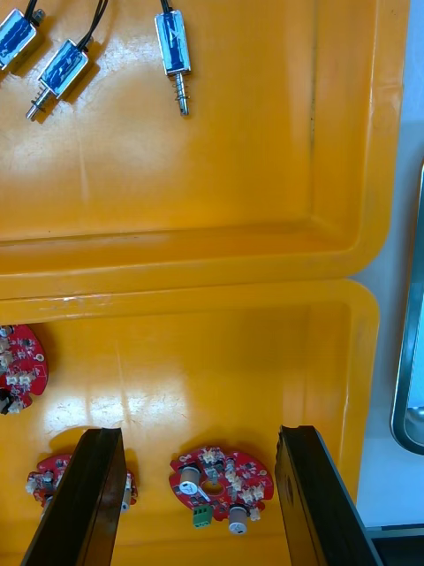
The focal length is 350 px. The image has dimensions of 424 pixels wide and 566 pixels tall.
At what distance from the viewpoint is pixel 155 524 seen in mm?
331

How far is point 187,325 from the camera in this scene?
0.265m

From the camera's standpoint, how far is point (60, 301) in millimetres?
188

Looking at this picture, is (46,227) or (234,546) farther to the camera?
(234,546)

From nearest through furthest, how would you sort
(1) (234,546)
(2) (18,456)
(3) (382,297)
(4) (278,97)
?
1. (4) (278,97)
2. (3) (382,297)
3. (2) (18,456)
4. (1) (234,546)

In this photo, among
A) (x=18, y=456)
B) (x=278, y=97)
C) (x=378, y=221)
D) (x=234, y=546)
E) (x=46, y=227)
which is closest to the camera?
(x=378, y=221)

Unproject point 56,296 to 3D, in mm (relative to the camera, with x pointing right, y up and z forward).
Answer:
(-79, -12, 187)

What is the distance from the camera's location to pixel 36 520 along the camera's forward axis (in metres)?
0.325

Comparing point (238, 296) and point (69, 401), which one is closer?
point (238, 296)

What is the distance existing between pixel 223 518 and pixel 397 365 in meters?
0.211

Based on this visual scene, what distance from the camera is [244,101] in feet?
0.717

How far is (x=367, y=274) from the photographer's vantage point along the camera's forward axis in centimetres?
25.9

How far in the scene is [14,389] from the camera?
263 millimetres

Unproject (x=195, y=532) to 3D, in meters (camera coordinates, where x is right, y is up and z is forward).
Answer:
(-0.008, -0.253, 0.336)

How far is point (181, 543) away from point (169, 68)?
409 millimetres

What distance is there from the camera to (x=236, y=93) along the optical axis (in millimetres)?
217

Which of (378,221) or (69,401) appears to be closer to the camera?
(378,221)

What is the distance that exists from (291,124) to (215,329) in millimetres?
153

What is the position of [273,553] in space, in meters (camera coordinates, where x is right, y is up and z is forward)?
(0.067, -0.267, 0.329)

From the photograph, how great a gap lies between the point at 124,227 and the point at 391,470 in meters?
0.326

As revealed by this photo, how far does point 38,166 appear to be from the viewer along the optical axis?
227mm

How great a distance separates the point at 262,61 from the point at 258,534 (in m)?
0.407

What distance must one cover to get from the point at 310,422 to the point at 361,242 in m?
0.167
